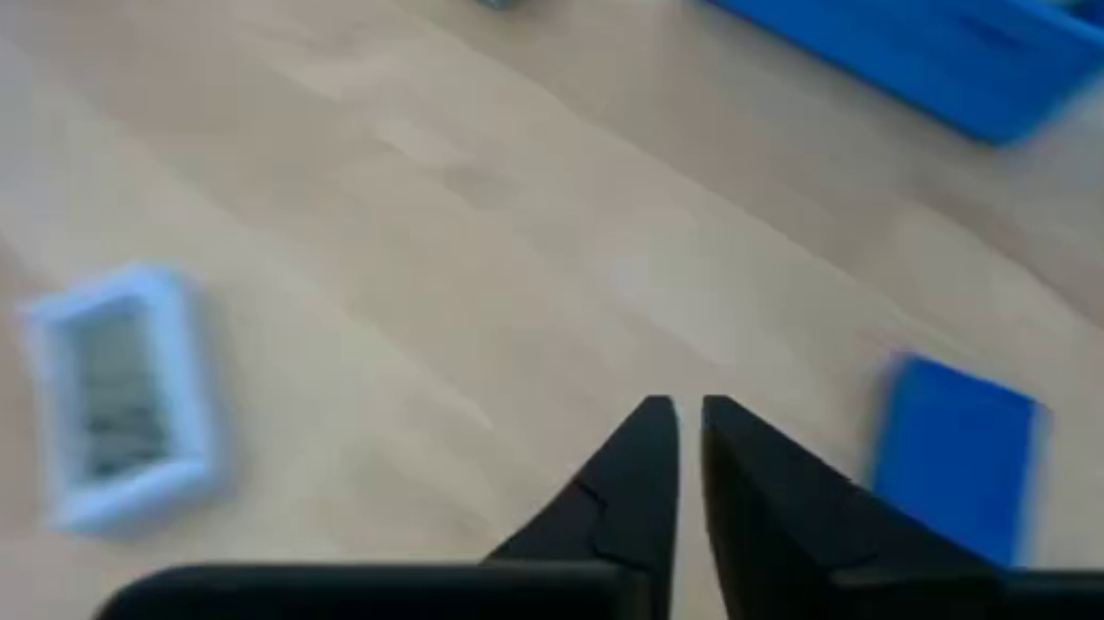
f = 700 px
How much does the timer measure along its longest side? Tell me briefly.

around 2.7 in

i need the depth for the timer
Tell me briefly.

Approximately 6.8 in.

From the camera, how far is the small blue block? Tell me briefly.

6.6 in from the camera.

